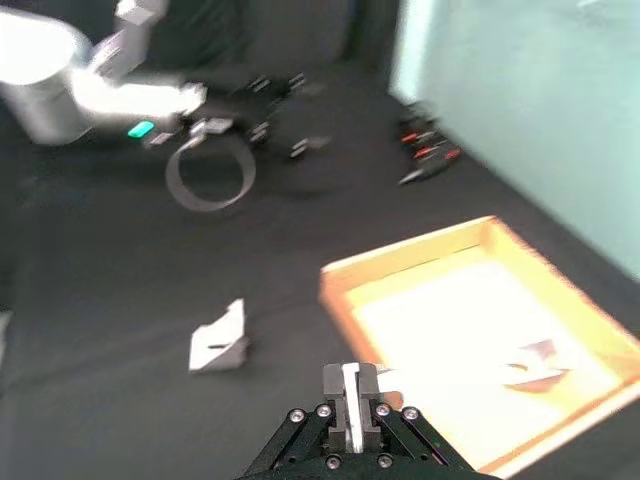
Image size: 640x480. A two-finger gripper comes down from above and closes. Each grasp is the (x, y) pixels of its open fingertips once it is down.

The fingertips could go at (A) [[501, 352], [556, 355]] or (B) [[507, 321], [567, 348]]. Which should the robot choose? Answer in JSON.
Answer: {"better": "A", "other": "misses"}

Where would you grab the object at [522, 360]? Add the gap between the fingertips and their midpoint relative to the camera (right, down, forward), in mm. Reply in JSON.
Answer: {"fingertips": [[509, 326], [569, 416]], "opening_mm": 83, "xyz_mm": [181, 105, 325]}

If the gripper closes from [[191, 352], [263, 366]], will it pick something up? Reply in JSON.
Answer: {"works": true}

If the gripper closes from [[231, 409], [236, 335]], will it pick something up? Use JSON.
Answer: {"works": false, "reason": "finger_hits_object"}

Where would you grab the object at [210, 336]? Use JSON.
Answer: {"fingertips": [[211, 379], [245, 311]]}

